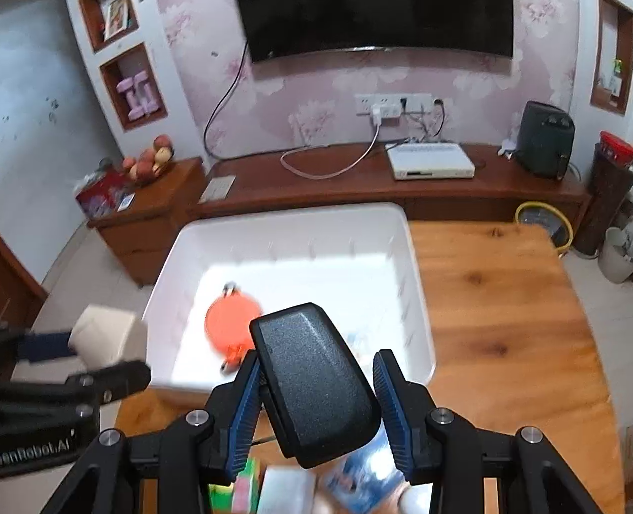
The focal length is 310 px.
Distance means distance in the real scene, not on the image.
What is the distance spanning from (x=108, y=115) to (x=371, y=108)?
4.034 ft

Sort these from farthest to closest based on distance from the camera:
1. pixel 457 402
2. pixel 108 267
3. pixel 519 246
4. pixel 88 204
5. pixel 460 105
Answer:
pixel 108 267
pixel 460 105
pixel 88 204
pixel 519 246
pixel 457 402

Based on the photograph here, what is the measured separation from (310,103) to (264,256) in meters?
1.014

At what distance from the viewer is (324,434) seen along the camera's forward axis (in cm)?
8.9

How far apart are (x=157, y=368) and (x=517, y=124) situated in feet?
5.213

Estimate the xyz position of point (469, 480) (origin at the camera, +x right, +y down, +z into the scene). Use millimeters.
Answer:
(34, 49, 48)

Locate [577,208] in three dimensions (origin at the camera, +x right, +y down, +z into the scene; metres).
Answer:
(1.115, -0.233, 0.958)

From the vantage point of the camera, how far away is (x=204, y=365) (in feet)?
1.154

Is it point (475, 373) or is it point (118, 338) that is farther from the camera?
point (475, 373)

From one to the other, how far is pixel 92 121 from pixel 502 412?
2992 mm

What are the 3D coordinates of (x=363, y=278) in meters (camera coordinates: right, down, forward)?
(0.064, 0.029, 0.416)

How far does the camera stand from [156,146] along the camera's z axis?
1.184 metres

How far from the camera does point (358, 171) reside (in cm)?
115.5

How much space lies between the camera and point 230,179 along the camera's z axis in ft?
4.203

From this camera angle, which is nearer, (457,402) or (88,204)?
(457,402)

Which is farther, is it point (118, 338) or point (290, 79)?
point (290, 79)

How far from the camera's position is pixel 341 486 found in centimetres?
21.4

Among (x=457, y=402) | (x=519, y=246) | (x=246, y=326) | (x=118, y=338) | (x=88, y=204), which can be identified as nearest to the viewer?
(x=118, y=338)

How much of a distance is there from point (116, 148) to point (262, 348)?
2.971 meters

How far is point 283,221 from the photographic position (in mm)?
410

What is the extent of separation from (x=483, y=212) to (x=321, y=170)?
26.27 inches

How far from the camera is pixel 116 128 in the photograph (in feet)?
3.860

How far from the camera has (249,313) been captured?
1.151ft
